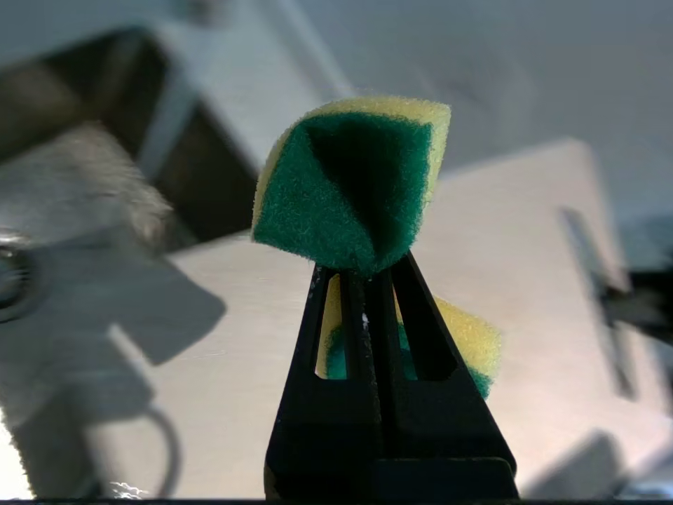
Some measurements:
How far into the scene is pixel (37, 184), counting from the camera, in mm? 606 millimeters
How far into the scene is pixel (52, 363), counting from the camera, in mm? 555 millimeters
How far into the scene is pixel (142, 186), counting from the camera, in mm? 690 millimeters
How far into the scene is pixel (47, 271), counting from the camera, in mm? 586 millimeters
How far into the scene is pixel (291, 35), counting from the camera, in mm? 630 millimeters
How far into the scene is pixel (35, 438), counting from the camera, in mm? 520 millimeters
